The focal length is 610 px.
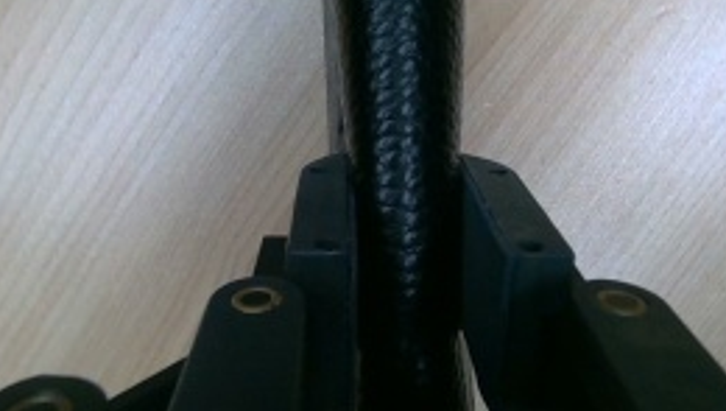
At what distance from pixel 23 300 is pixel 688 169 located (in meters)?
0.205

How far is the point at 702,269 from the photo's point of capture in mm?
178

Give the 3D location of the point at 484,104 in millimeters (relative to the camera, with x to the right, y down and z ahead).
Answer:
(35, -29, 176)

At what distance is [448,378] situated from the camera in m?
0.095

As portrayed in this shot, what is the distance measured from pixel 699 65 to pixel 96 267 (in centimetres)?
18.8

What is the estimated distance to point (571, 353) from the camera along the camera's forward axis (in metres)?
0.072

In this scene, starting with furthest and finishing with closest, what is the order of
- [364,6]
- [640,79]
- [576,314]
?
1. [640,79]
2. [364,6]
3. [576,314]

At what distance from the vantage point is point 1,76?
0.599 ft

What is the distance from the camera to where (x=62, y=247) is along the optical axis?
187mm

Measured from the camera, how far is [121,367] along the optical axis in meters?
0.190

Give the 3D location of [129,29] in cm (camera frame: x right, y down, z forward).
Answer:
(-7.1, -5.4, 17.9)

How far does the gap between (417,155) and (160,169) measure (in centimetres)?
11.3

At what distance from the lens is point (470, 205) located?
0.305ft

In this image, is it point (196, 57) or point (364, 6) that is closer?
point (364, 6)

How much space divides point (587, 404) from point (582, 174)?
12.1 centimetres

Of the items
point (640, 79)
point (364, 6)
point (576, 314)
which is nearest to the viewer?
point (576, 314)

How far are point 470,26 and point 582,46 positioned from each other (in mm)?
32

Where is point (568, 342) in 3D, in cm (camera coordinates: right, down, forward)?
(2.4, 1.6, 7.4)

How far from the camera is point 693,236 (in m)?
0.177

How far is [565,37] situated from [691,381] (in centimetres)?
13.4

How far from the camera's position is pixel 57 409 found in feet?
0.193

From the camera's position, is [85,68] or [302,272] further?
[85,68]

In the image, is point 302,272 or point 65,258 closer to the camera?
point 302,272
